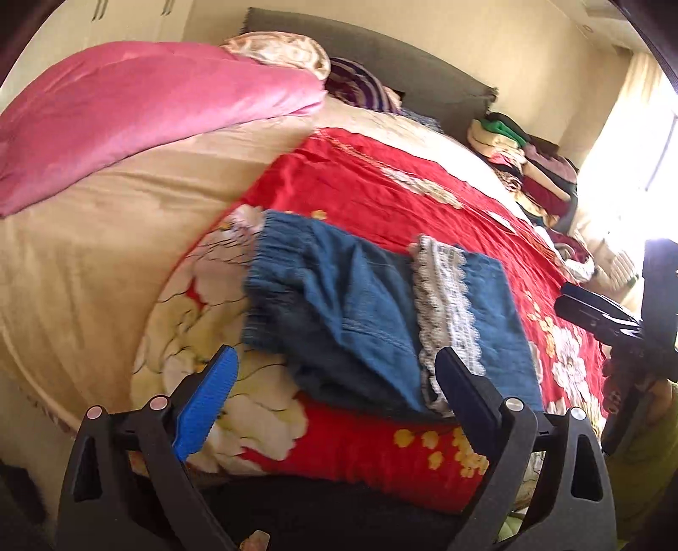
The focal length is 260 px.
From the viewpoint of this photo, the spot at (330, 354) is 0.162m away.
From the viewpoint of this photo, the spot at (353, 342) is 0.167m away.
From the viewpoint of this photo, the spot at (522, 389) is 0.216m away.
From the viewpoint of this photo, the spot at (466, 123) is 1.632m away.
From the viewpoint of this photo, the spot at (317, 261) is 0.184m away.
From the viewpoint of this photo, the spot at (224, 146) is 0.408m away.
